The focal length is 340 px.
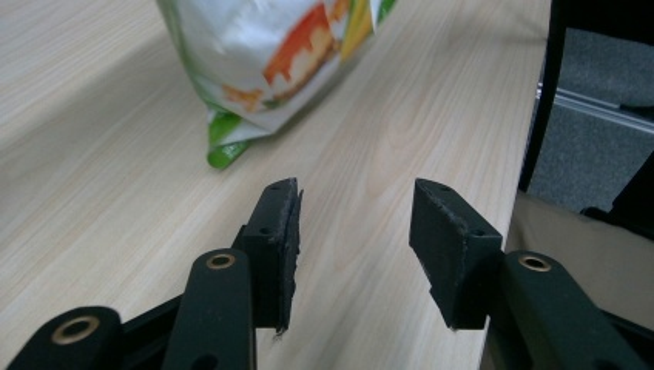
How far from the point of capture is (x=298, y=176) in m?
0.184

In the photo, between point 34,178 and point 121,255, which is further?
point 34,178

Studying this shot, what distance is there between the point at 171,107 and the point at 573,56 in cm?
154.9

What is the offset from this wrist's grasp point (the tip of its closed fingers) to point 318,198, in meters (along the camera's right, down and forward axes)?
(-0.014, -0.001, 0.063)

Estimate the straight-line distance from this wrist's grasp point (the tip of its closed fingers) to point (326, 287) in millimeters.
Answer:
54

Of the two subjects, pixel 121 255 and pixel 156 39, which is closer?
pixel 121 255

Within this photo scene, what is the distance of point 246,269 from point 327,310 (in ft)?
0.285

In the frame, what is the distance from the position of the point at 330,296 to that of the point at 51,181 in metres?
0.164

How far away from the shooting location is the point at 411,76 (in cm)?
23.2

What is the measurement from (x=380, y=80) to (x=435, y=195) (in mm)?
157

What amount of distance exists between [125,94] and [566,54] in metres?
1.555

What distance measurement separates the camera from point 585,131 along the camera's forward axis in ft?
3.468

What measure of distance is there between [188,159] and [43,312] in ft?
0.309

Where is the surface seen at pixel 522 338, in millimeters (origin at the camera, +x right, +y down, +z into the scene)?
(37, 29, 63)

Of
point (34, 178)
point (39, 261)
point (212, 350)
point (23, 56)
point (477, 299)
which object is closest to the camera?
point (212, 350)

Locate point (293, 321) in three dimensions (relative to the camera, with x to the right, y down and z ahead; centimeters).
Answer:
(-1.4, 5.8, 14.2)

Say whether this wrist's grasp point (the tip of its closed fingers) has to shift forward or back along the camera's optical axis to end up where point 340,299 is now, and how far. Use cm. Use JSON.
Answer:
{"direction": "forward", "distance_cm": 3.4}

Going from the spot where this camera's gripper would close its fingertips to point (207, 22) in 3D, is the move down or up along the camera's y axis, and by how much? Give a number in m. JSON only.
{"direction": "up", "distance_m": 0.075}

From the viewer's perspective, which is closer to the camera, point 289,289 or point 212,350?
point 212,350

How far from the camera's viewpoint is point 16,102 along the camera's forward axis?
0.705ft

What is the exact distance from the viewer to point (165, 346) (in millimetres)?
63

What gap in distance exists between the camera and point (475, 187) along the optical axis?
18.1 cm

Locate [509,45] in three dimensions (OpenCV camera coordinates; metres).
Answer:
(0.139, -0.107, 0.253)

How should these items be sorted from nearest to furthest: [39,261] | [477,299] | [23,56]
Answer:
[477,299] < [39,261] < [23,56]

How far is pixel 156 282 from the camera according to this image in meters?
0.151

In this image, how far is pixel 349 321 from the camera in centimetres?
14.2

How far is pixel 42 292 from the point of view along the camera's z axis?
148 mm
